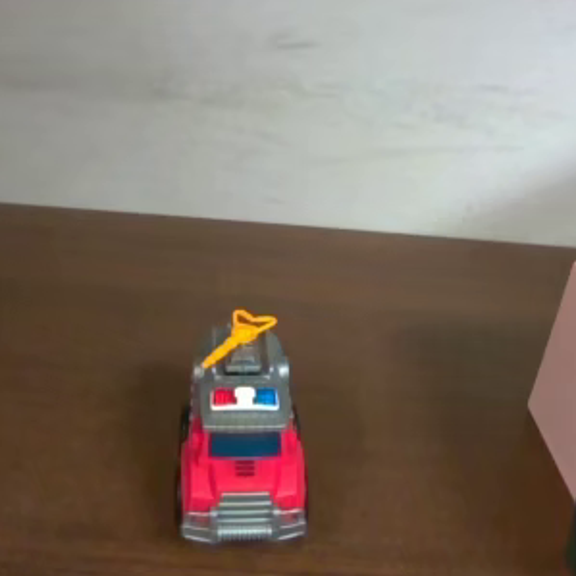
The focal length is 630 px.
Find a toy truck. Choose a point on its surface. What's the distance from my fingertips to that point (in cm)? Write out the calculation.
Where the fingertips would meet: at (274, 521), depth ≈ 9.5 cm
Toy truck: at (241, 497), depth ≈ 27.8 cm
Forward = object depth − fingertip depth = 27.8 − 9.5 = 18.3 cm
Right of the fingertips ≈ -1.6 cm
Down from the fingertips ≈ 5.4 cm
Straight-line distance = √(forward² + right² + down²) = √(18.3² + (-1.6)² + 5.4²) = 19.1 cm
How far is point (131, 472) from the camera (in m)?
0.33
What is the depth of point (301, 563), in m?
0.29
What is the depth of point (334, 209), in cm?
62.7
